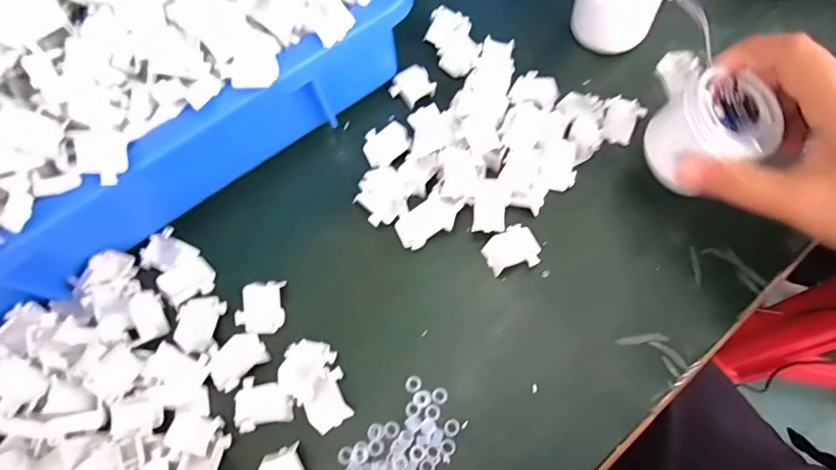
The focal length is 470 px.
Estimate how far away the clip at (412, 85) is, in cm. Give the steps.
Opposite edges: (391, 97), (429, 74)
True span ≈ 3.3 cm
Span in the image = √((429 - 391)² + (97 - 74)²) = 44 px
Depth = focal length · true span / span in the image = 470 · 3.3 / 44 = 35.2 cm
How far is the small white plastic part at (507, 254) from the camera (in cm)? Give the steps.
Opposite edges: (488, 266), (535, 238)
True span ≈ 3.6 cm
Span in the image = √((535 - 488)² + (266 - 238)²) = 55 px
Depth = focal length · true span / span in the image = 470 · 3.6 / 55 = 30.8 cm
